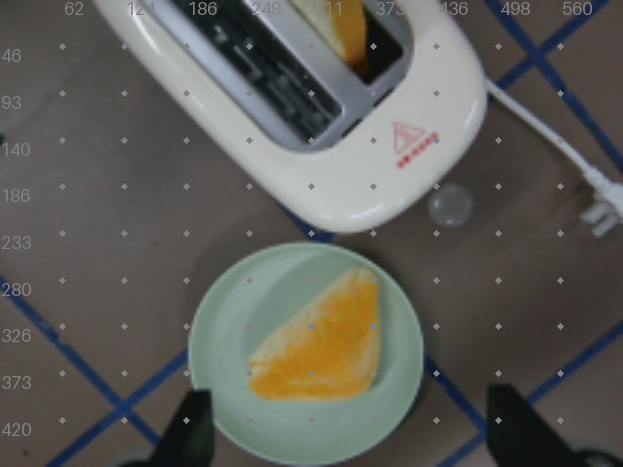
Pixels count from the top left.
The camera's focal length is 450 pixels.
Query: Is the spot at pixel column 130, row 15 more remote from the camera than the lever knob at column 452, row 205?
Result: No
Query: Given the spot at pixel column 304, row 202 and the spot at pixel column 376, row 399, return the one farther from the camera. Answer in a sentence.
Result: Comparing the spot at pixel column 304, row 202 with the spot at pixel column 376, row 399, the object at greater depth is the spot at pixel column 376, row 399.
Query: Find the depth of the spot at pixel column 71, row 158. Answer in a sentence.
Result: The spot at pixel column 71, row 158 has a depth from the camera of 0.382m.
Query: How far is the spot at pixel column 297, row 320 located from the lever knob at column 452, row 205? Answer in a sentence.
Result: In the real scene, the spot at pixel column 297, row 320 and the lever knob at column 452, row 205 are separated by 0.162m, point to point.
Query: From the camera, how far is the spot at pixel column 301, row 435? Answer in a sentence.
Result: The scene depth at the spot at pixel column 301, row 435 is 0.404m.
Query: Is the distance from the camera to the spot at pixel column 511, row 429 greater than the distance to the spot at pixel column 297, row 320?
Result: No
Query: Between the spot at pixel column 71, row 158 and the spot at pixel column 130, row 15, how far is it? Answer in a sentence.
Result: The real-world distance between the spot at pixel column 130, row 15 and the spot at pixel column 71, row 158 is approximately 0.205m.
